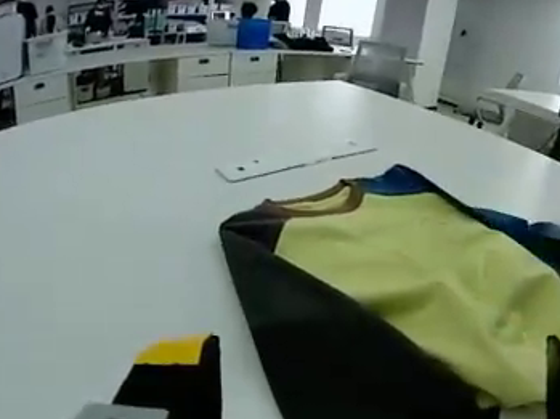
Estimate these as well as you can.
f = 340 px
Operator: 5 in — is the garment at 413,288 closer than that to the camera?
Robot: no
Operator: which is nearer, the surface at 422,228 or the surface at 528,321
Robot: the surface at 528,321
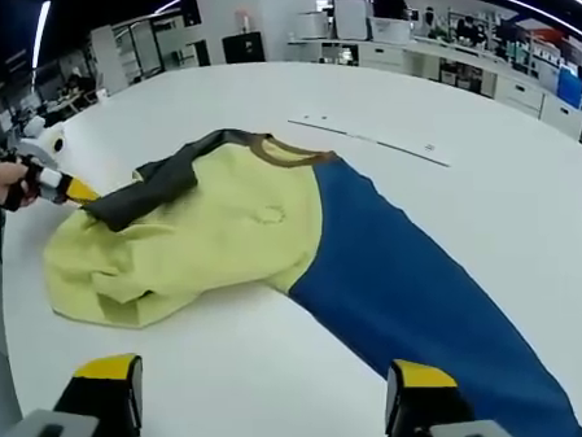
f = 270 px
Operator: 14 in — is the surface at 134,151 closer than that to the camera?
Robot: no
Operator: which is nearer, the surface at 442,48 or the large round white table at 221,420
Robot: the large round white table at 221,420
